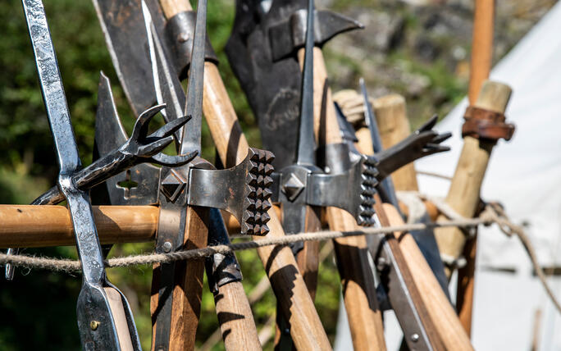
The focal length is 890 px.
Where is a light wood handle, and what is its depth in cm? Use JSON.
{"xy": [421, 266], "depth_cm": 135.6}
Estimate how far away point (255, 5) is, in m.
1.471
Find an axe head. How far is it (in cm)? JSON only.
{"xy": [111, 139], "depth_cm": 113.4}
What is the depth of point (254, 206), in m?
1.021
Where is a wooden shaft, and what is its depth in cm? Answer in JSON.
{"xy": [471, 171], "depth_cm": 156.0}
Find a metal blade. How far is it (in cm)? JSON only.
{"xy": [378, 148], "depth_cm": 149.2}
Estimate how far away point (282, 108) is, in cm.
140.8
